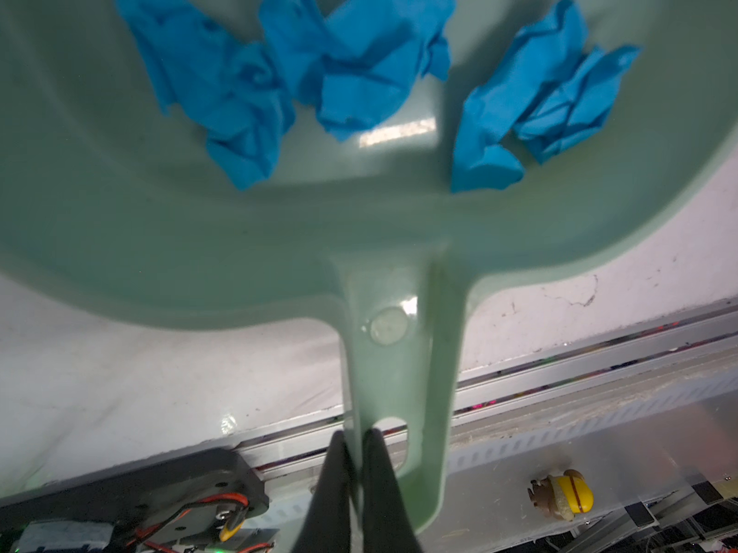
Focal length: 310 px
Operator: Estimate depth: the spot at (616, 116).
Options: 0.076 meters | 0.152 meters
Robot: 0.076 meters
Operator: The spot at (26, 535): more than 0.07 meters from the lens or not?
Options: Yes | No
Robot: Yes
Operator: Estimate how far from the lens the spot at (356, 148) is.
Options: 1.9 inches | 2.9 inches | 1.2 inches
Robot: 2.9 inches
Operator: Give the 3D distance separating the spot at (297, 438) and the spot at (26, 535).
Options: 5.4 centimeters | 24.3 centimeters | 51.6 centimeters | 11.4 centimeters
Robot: 11.4 centimeters
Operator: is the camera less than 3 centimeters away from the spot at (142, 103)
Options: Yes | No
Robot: No
